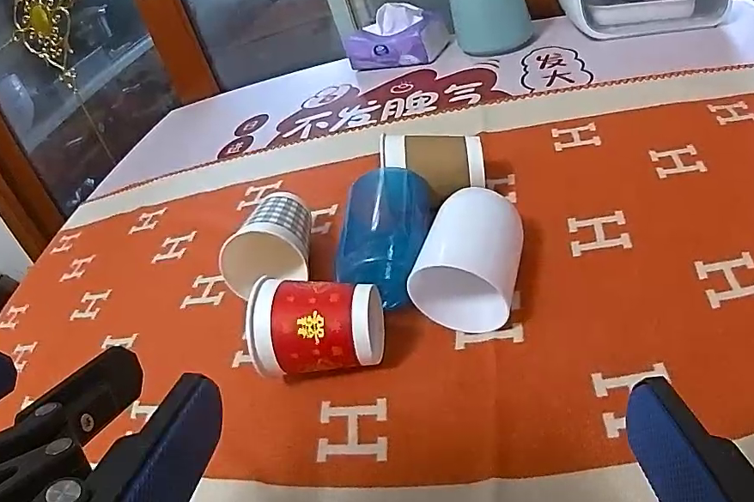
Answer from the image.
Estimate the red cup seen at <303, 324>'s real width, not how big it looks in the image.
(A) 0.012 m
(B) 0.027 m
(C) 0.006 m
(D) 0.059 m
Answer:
(D)
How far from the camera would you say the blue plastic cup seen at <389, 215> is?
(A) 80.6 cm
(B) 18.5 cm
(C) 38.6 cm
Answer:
(C)
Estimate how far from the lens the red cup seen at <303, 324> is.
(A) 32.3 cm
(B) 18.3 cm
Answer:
(A)
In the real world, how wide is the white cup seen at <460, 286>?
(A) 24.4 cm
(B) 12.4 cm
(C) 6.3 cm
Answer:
(C)
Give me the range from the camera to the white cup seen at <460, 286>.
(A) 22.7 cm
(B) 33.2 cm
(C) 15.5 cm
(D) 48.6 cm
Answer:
(B)
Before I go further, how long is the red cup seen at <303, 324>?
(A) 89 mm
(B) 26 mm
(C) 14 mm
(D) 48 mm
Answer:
(A)
